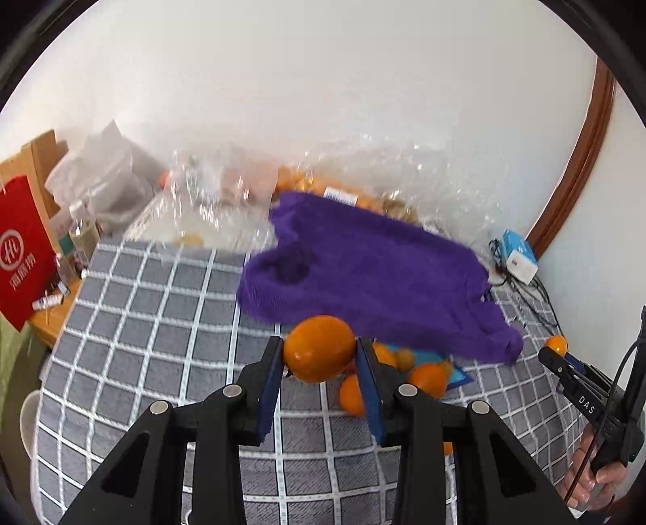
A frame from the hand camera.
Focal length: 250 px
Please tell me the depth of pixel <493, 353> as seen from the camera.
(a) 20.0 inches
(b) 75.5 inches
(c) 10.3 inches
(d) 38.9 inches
(c) 10.3 inches
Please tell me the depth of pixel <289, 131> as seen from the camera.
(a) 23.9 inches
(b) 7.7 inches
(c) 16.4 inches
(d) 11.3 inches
(c) 16.4 inches
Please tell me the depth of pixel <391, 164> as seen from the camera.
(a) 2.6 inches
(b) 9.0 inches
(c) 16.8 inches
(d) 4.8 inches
(c) 16.8 inches
